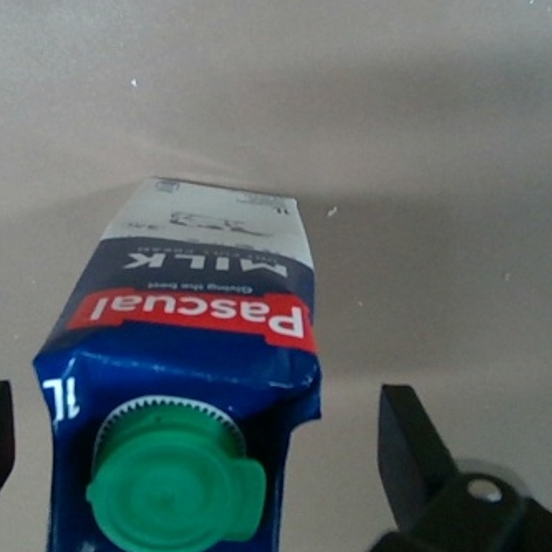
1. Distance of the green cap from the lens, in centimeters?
Approx. 12.8 centimetres
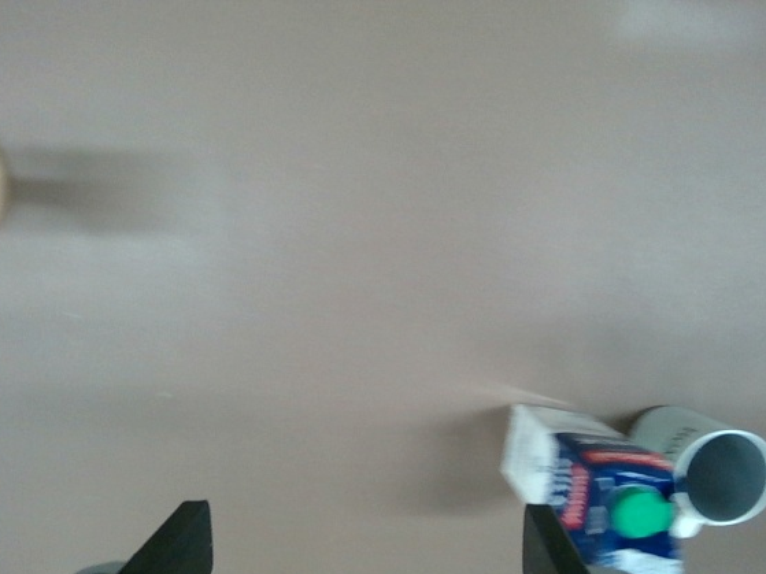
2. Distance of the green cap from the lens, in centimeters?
Approx. 33.4 centimetres
